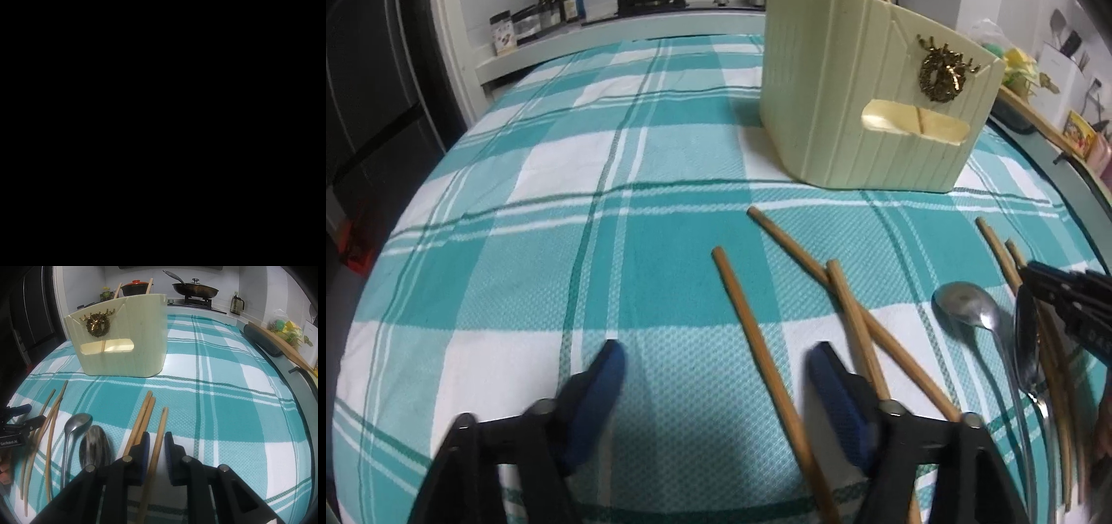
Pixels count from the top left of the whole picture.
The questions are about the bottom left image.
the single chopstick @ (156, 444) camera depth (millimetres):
119
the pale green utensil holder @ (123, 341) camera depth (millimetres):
142
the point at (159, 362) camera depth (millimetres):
182
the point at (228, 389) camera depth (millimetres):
165
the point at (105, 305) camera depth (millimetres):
100
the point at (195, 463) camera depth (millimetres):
67
